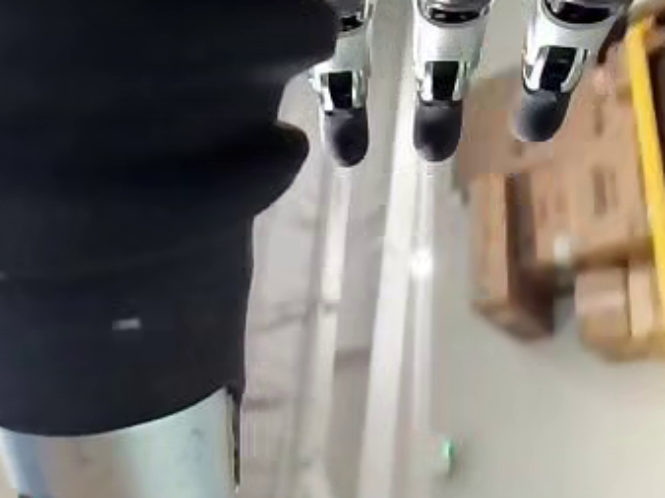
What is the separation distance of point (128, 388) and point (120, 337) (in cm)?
1.7

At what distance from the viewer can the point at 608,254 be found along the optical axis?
4.367 ft

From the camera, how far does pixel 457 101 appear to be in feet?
0.514

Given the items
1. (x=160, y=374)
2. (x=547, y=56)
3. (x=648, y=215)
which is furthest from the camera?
(x=648, y=215)

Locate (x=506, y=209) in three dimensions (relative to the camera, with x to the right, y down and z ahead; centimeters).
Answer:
(44.1, -9.9, 150.2)

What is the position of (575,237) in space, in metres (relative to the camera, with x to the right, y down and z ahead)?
(0.567, -0.028, 1.379)

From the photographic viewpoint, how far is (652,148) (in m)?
1.288

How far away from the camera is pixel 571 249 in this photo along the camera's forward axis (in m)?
1.375

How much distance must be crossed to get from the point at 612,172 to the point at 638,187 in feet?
0.250

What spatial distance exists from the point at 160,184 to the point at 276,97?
14 millimetres

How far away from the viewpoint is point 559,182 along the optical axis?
147.0 cm

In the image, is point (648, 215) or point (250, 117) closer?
point (250, 117)

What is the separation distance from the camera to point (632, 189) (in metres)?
1.331

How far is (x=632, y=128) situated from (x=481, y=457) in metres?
0.869

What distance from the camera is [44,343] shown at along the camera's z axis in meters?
0.062

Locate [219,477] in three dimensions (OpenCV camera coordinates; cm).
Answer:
(-2.1, 4.3, 11.1)

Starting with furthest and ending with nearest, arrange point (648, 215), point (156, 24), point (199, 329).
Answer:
point (648, 215) > point (199, 329) > point (156, 24)

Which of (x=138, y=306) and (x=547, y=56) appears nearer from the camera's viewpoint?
(x=138, y=306)

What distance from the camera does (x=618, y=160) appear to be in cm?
138.3

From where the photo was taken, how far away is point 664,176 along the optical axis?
1260mm

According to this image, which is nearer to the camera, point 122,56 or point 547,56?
point 122,56

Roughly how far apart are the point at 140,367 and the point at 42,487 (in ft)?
0.155

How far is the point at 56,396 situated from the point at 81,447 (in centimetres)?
3.7
